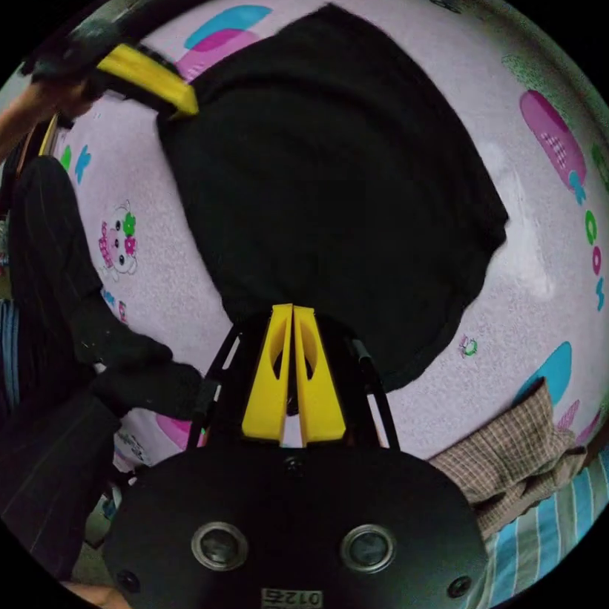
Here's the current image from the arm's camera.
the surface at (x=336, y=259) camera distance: 0.16 meters
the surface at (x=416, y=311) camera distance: 0.16 meters
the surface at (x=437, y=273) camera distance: 0.15 meters
